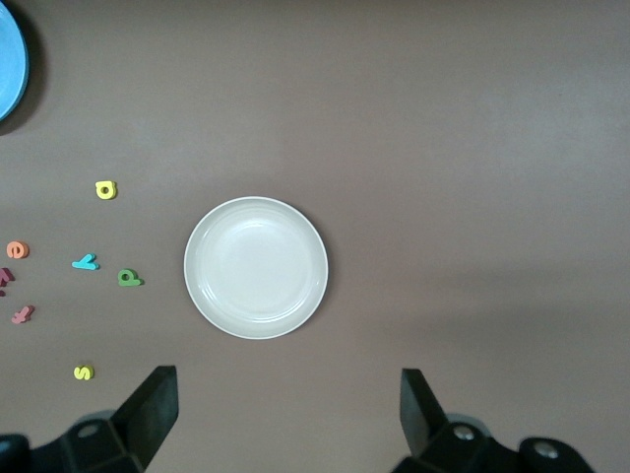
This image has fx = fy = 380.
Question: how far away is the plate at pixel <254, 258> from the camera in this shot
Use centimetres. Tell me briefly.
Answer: About 53.8 centimeters.

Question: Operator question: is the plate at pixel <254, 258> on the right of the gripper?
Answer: No.

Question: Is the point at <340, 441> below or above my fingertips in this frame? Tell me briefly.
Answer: The point at <340, 441> appears below the fingertips in the frame.

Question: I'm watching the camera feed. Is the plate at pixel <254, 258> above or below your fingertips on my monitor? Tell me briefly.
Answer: The plate at pixel <254, 258> appears above the fingertips in the image.

